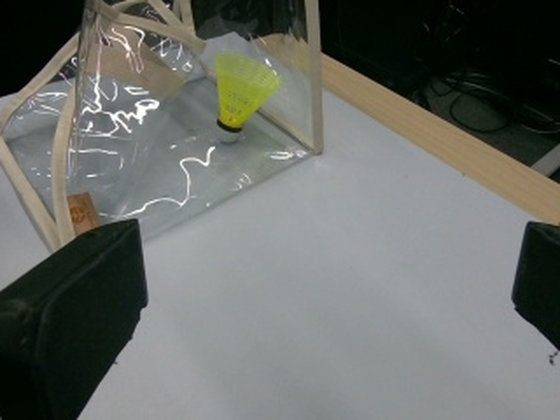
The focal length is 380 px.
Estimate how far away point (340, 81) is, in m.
0.54
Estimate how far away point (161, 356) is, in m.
0.24
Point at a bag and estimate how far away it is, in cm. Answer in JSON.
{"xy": [161, 58], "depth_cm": 33.3}
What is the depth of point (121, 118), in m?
0.38
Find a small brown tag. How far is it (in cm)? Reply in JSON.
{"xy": [84, 217], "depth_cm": 28.6}
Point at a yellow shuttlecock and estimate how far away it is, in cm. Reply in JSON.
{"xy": [247, 77], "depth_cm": 35.7}
